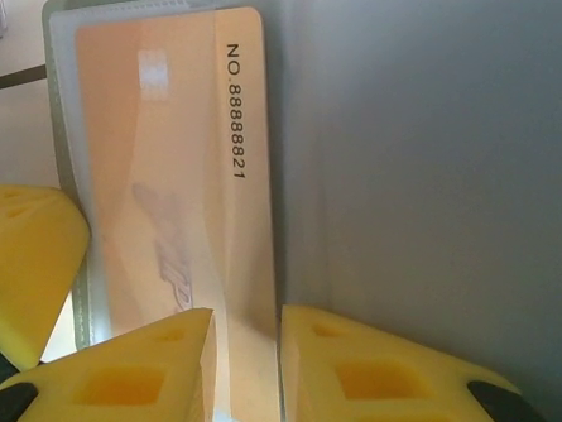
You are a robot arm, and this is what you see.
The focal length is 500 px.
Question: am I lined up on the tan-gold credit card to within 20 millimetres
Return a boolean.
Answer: false

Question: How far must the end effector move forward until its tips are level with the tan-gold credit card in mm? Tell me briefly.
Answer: 29 millimetres.

